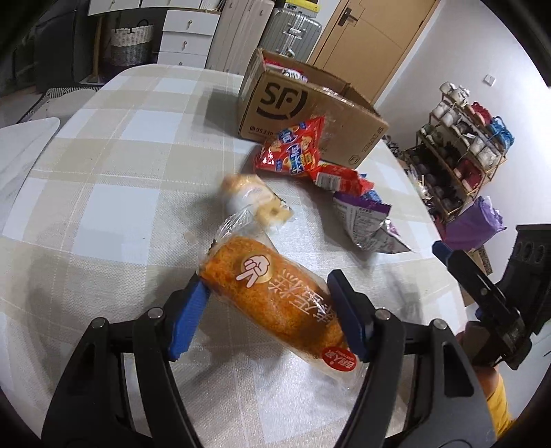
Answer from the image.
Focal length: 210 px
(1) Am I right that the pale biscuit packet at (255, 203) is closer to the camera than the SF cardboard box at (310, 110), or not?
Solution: yes
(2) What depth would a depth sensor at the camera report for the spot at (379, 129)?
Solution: 293 mm
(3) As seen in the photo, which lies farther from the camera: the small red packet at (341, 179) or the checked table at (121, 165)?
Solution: the small red packet
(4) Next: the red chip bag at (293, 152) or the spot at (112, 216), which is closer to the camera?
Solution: the spot at (112, 216)
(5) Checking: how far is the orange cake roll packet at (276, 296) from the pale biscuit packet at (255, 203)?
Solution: 89 mm
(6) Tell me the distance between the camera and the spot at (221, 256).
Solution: 108 mm
